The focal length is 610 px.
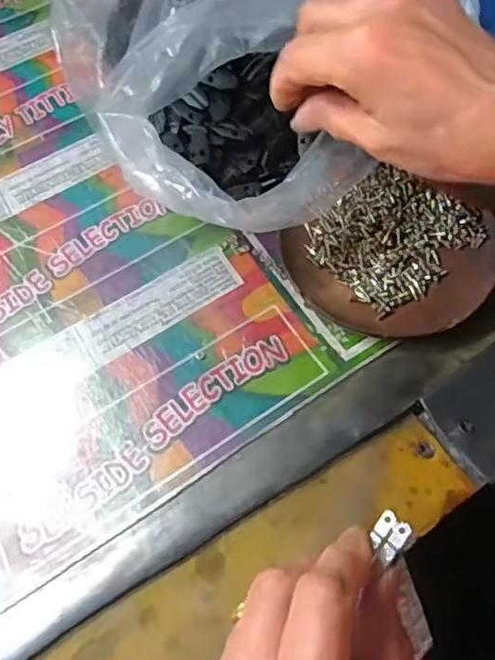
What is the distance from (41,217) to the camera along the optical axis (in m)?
0.354

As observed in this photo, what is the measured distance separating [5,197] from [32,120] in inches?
2.40

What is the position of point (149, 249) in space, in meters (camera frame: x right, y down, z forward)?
(-0.056, -0.047, 0.343)

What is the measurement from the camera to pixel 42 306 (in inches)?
13.03

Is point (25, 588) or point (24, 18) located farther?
point (24, 18)

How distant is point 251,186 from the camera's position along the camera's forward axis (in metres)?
0.342

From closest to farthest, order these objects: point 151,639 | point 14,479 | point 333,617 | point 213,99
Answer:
1. point 333,617
2. point 151,639
3. point 14,479
4. point 213,99

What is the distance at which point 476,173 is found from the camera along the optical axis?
9.22 inches

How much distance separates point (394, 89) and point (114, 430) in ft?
0.658

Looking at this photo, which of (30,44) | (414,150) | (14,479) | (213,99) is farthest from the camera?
(30,44)

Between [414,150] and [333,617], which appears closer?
[333,617]

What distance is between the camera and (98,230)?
0.350m

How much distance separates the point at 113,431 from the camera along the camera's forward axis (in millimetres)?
301

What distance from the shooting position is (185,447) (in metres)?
0.296

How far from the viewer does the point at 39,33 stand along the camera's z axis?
1.355 ft

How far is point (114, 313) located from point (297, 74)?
156mm

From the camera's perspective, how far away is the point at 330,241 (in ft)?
1.073

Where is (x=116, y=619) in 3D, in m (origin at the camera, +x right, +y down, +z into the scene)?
(-0.055, 0.120, 0.271)

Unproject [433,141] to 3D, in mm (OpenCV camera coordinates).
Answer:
(74, -76, 232)

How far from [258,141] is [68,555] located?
235 millimetres

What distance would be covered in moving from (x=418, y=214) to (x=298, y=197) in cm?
7.6

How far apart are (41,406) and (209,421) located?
84mm

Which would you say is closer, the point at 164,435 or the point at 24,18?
the point at 164,435
